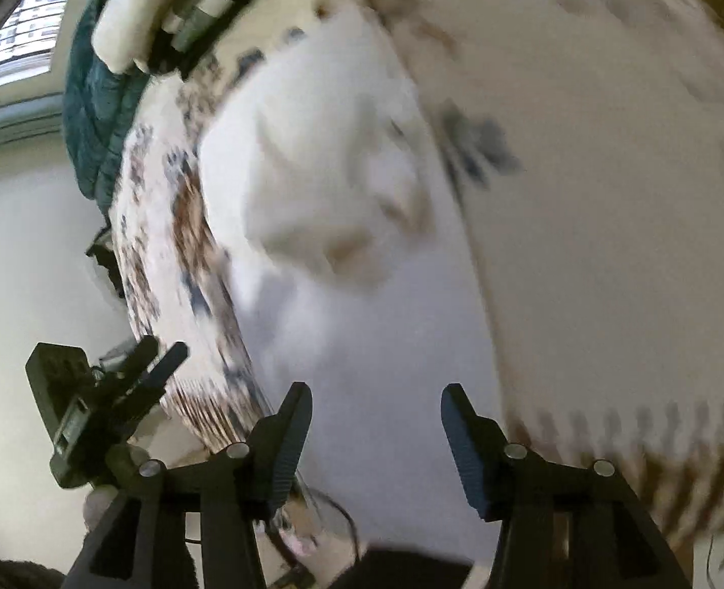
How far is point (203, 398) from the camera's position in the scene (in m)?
0.45

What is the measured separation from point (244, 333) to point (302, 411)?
0.743 ft

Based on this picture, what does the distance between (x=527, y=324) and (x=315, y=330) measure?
15.3cm

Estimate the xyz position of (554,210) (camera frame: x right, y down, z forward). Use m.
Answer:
(0.092, -0.042, 0.124)

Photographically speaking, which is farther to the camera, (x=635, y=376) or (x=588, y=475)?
(x=635, y=376)

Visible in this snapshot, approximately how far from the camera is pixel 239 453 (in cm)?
7.4

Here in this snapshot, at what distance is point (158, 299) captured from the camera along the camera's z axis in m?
0.52

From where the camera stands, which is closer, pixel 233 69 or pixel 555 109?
pixel 555 109

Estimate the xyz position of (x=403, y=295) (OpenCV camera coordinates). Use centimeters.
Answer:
(2.5, 0.0, 18.2)

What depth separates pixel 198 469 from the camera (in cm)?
6.6

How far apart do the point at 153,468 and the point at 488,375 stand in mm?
160

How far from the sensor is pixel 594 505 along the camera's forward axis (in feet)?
0.15

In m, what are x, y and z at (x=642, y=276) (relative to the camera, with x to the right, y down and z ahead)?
(0.130, -0.010, 0.100)

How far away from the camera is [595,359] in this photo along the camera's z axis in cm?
11.9

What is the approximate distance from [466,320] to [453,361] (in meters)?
0.03

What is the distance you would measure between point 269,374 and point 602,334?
0.914 feet

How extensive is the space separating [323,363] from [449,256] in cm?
13.1

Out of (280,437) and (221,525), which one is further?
(280,437)

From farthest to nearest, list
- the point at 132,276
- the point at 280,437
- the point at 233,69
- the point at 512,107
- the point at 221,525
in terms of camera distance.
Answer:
1. the point at 132,276
2. the point at 233,69
3. the point at 512,107
4. the point at 280,437
5. the point at 221,525

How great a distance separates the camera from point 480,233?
149mm

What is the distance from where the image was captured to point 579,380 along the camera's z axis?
0.12 meters

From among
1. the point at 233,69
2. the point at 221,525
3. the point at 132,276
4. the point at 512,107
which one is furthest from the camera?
the point at 132,276

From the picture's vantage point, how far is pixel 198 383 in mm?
448
